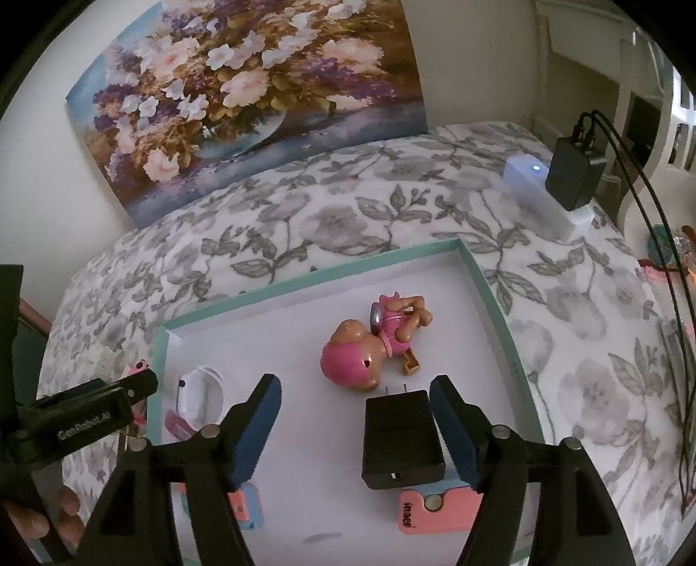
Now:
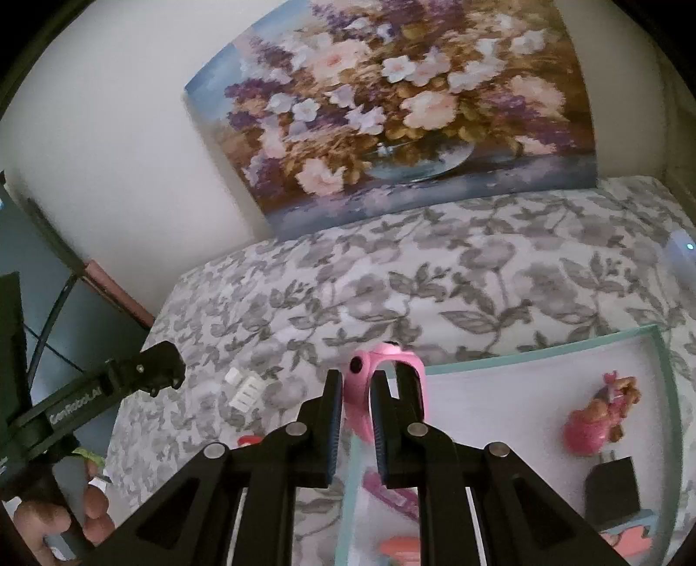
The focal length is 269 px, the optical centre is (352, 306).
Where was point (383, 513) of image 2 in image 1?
hidden
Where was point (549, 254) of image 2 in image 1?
[345, 195]
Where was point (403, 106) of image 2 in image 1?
[222, 89]
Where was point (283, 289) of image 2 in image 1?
[133, 271]
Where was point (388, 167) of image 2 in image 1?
[212, 146]
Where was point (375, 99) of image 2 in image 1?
[200, 87]
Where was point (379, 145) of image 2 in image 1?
[204, 127]
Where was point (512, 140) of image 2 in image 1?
[324, 101]
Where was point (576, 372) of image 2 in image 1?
[351, 300]
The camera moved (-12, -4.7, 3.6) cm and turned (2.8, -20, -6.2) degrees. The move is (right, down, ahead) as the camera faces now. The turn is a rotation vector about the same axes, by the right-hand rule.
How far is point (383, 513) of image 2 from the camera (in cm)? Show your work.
Match in image 1: hidden, so can't triangulate
Depth ≈ 17.7 cm
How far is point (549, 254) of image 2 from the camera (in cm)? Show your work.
Match in image 1: (345, 195)
Lens distortion: too large to triangulate
Depth ≈ 24.0 cm
